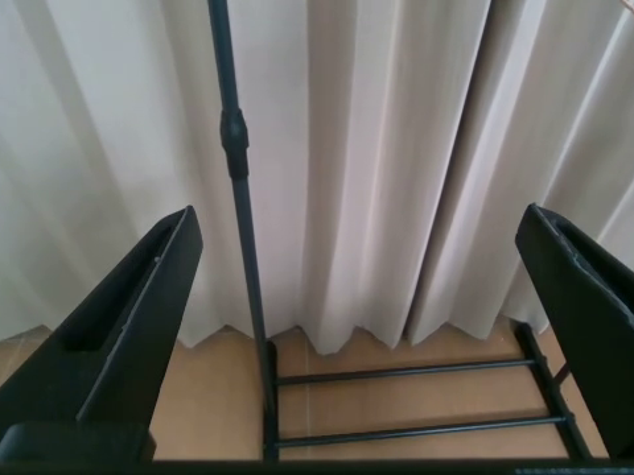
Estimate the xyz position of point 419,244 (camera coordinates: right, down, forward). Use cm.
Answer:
(22.1, 1.4, 93.1)

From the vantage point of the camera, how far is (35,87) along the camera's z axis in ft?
2.30

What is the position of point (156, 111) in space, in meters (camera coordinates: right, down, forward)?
(-0.270, -0.214, 0.741)

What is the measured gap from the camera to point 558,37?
2.216ft

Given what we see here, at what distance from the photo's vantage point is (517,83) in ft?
2.42

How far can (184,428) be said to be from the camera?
1.07 meters

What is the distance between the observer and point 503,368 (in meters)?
1.18

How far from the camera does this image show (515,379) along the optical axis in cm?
116.2

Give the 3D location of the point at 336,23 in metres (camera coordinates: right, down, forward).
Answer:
(0.028, -0.306, 0.617)

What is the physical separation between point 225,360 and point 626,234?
1.09 meters

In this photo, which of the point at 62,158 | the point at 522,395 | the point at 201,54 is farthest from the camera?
the point at 522,395

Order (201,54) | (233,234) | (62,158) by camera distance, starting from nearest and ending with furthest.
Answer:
(201,54), (62,158), (233,234)

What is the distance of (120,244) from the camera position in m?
0.96

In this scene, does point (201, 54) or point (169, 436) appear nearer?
point (201, 54)

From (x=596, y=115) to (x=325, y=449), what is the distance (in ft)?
3.06

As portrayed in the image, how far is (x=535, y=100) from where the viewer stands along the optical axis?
0.75 metres

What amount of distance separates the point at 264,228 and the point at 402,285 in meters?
0.35

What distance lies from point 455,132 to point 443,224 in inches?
8.56

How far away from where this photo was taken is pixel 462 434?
1.06 metres

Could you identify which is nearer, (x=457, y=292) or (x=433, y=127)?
(x=433, y=127)

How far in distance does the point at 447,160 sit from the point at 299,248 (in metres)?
0.40

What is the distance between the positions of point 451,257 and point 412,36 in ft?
1.65

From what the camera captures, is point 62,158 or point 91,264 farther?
point 91,264
